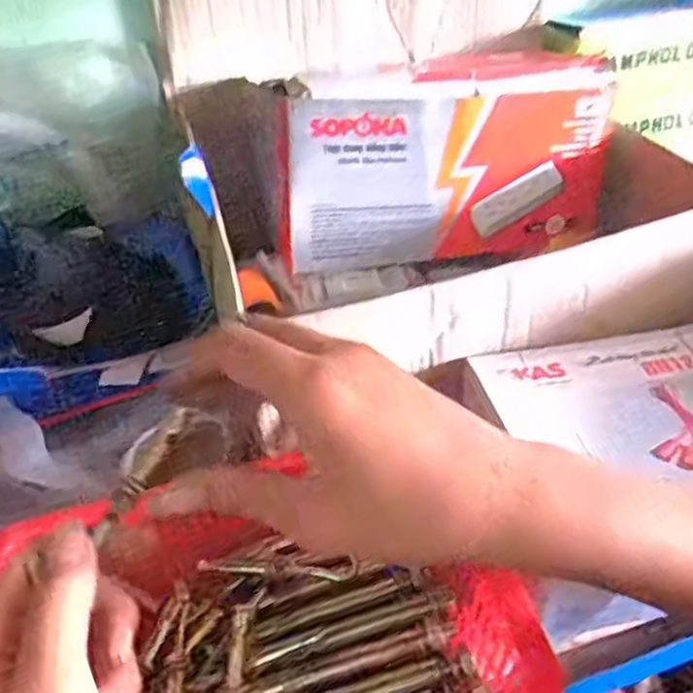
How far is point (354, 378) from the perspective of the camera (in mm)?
294

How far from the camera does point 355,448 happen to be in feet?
0.96

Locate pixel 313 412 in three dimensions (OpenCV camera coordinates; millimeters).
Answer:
(-13, 26, 293)

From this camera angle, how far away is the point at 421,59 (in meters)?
0.65

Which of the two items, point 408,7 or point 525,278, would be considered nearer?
point 525,278

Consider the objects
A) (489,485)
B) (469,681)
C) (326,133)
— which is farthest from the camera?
(326,133)

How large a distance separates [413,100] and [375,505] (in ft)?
1.02

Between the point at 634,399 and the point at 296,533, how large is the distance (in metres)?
0.25

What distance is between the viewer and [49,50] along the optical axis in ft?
1.83

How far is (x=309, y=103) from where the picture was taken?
498 millimetres

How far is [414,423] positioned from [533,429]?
0.518ft

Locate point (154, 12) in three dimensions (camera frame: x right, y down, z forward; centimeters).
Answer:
(-14.5, -25.4, 55.8)

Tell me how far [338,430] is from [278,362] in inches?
1.42

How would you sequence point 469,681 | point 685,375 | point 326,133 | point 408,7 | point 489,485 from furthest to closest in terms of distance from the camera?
point 408,7, point 326,133, point 685,375, point 469,681, point 489,485

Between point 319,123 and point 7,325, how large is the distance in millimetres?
258

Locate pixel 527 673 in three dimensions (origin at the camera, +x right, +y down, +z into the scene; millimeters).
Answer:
(87, 157, 352)

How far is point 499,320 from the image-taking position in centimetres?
46.6

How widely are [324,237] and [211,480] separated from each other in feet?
0.88

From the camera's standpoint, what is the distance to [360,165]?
524 mm

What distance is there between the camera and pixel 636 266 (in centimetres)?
47.5

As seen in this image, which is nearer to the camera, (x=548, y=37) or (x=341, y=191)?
(x=341, y=191)

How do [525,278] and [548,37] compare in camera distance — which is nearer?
[525,278]

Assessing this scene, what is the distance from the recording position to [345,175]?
526 millimetres
